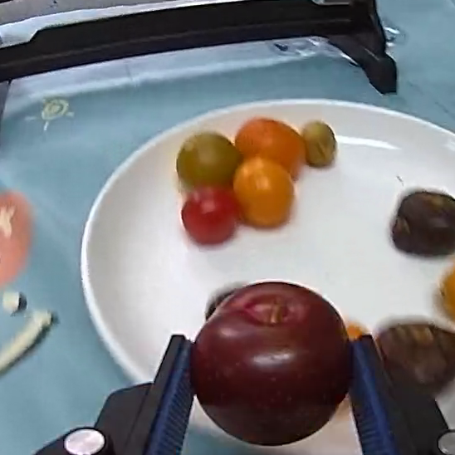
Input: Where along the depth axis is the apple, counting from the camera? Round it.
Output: 4 in
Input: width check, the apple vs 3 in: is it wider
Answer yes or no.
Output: no
